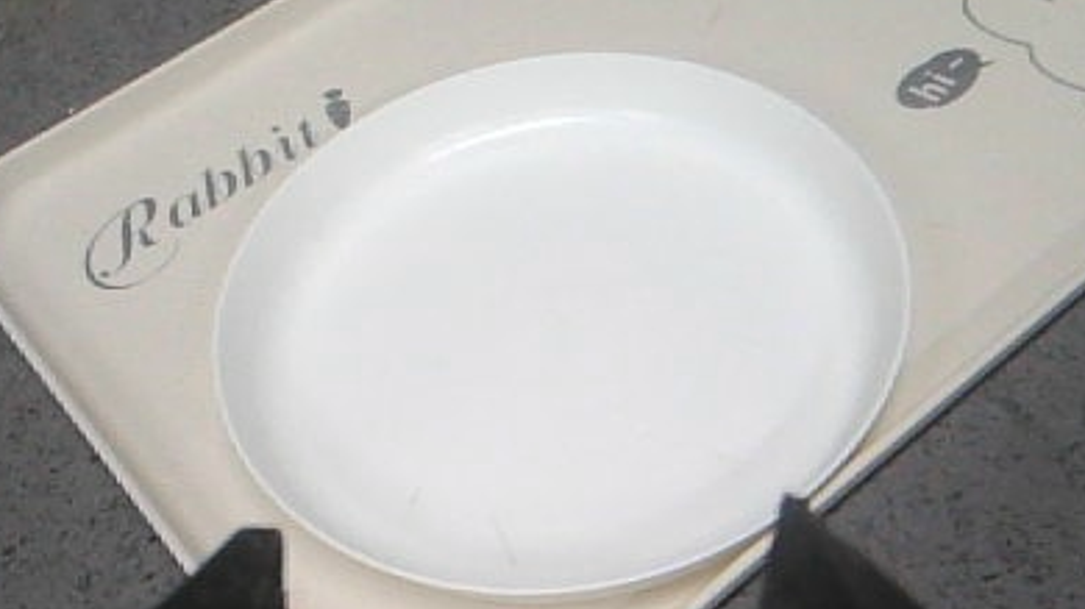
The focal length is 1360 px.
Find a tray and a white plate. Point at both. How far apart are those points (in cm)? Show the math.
Tray: at (1050, 29), depth ≈ 42.5 cm
White plate: at (574, 307), depth ≈ 37.7 cm
Offset in the image plane ≈ 17.2 cm
Depth offset = 42.5 − 37.7 = 4.8 cm
Distance = √(offset in the image plane² + depth offset²) = √(17.2² + 4.8²) = 17.9 cm
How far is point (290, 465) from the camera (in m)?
0.348
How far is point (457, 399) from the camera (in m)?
0.362
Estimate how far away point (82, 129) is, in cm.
44.5
